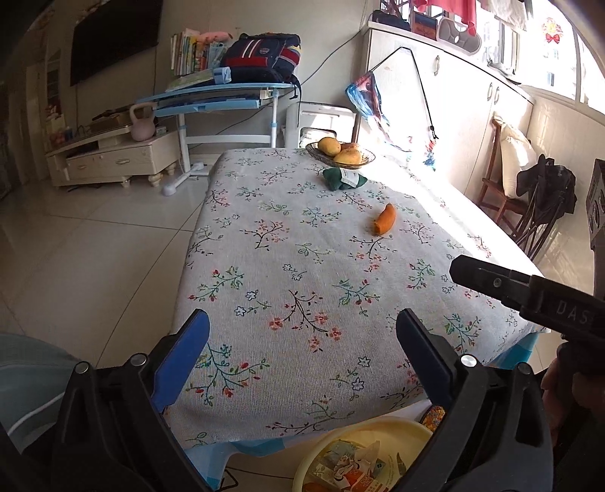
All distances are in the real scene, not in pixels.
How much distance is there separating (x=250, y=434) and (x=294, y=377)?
0.053m

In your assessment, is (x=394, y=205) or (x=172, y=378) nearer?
(x=172, y=378)

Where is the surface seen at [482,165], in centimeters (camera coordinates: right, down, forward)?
(115.7, -51.0, 108.7)

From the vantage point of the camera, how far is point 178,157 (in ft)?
4.370

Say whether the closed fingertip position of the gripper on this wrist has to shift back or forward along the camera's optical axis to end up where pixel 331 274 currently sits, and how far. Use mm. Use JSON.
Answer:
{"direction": "forward", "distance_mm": 82}

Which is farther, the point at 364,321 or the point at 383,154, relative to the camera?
the point at 383,154

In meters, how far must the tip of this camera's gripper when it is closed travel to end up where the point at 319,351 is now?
0.046

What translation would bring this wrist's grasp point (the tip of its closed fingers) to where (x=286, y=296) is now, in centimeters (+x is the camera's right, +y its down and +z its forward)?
(-1.2, 0.7, 5.8)

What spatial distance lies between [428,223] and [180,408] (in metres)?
0.356

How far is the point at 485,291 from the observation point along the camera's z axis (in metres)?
0.100

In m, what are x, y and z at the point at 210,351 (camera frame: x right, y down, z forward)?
(-0.062, 0.073, 0.141)

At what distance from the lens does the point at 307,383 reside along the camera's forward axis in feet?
0.429

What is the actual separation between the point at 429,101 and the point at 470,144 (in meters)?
0.383

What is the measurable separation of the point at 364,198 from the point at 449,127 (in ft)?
3.769

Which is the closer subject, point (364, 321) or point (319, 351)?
point (319, 351)

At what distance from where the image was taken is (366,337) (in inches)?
6.34

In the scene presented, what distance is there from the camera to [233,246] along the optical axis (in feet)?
0.753

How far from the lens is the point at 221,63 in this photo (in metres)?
0.777

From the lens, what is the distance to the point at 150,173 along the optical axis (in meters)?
1.175

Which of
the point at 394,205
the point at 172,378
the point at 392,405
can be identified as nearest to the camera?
the point at 172,378

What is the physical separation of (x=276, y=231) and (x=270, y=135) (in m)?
1.103

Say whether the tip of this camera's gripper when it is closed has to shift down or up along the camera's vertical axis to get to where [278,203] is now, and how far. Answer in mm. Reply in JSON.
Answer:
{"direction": "up", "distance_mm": 92}

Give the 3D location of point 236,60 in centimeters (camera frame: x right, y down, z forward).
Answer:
(-27.9, -79.8, 73.9)

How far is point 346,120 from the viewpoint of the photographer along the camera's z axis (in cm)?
107.1

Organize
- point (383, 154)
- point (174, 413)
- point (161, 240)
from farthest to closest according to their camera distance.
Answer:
point (161, 240) > point (383, 154) > point (174, 413)

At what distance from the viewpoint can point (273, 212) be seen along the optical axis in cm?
28.7

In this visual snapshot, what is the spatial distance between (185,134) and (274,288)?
1427 mm
